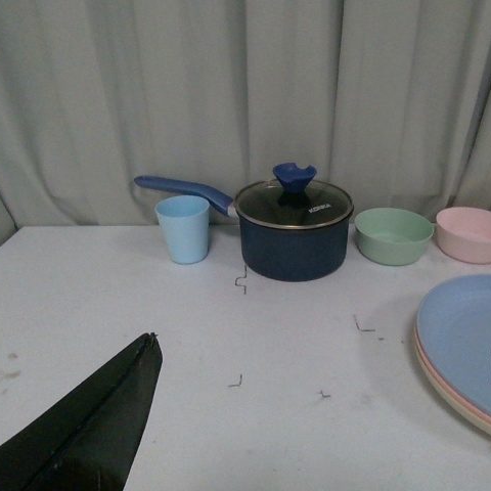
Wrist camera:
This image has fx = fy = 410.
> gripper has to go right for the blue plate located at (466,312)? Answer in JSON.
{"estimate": true}
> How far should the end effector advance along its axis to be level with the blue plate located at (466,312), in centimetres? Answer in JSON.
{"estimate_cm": 31.1}
